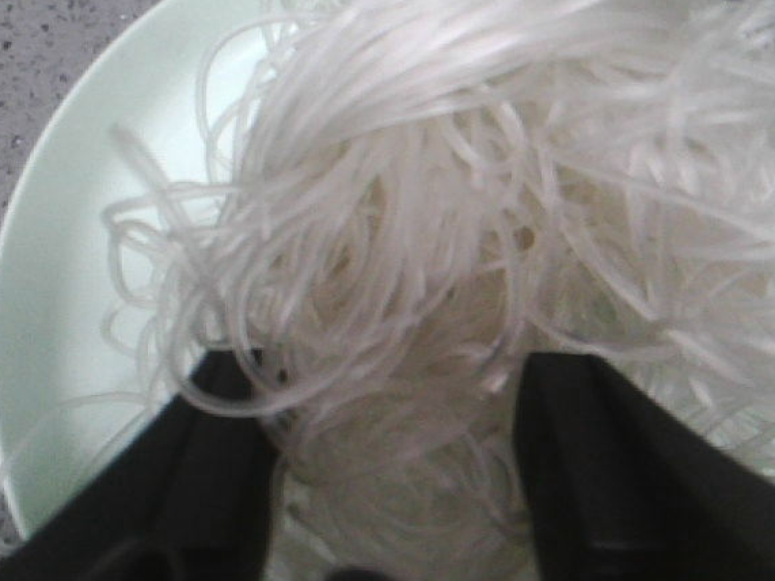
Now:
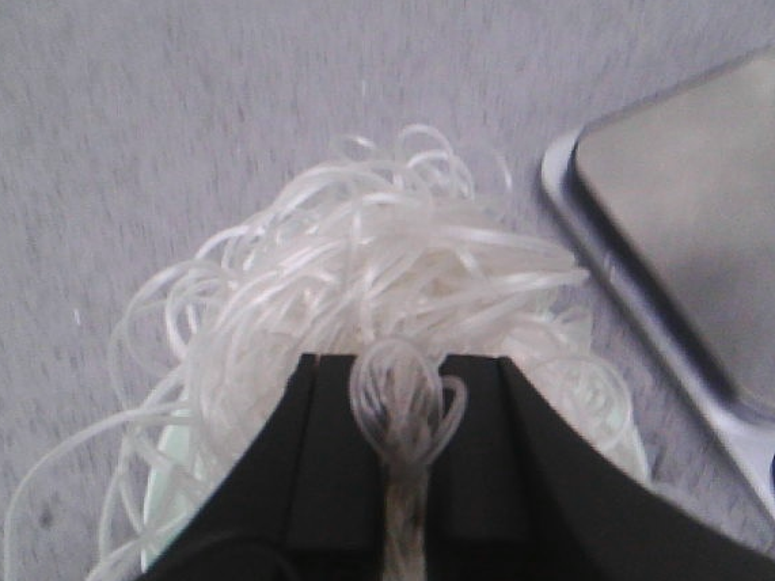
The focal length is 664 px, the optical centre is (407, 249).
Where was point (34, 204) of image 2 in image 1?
out of view
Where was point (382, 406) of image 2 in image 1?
moved
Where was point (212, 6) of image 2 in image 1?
out of view
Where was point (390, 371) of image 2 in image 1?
moved
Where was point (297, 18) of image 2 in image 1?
out of view
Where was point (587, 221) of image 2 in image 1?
out of view
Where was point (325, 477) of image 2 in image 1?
on the gripper
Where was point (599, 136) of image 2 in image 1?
out of view
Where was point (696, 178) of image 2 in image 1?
out of view
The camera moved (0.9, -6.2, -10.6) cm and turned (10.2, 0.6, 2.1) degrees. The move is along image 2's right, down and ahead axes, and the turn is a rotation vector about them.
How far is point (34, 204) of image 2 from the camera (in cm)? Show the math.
Match in image 1: out of view, so can't triangulate
Depth by eye ~ 32.4 cm
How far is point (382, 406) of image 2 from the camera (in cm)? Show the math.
Match in image 1: it moved, so can't triangulate
Depth by eye ~ 9.9 cm
